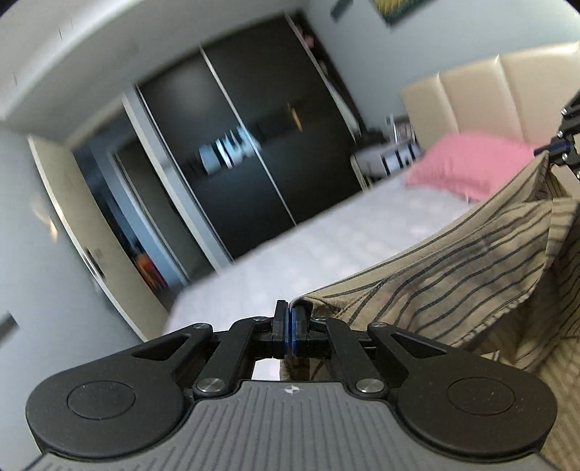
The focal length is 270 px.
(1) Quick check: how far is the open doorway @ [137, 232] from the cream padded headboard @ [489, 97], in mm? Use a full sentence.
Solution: The distance of the open doorway @ [137, 232] from the cream padded headboard @ [489, 97] is about 3572 mm.
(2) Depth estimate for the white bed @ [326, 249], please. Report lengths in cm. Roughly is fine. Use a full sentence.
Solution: Along the camera's viewing axis, the white bed @ [326, 249] is 110 cm out.
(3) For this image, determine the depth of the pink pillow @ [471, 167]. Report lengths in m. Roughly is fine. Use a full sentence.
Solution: Looking through the camera, the pink pillow @ [471, 167] is about 0.87 m away.
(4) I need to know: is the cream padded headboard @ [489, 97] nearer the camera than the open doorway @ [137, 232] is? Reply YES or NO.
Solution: YES.
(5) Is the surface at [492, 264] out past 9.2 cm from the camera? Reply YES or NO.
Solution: YES.
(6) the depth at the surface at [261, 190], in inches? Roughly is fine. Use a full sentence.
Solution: The camera sees the surface at [261, 190] at a depth of 95 in.
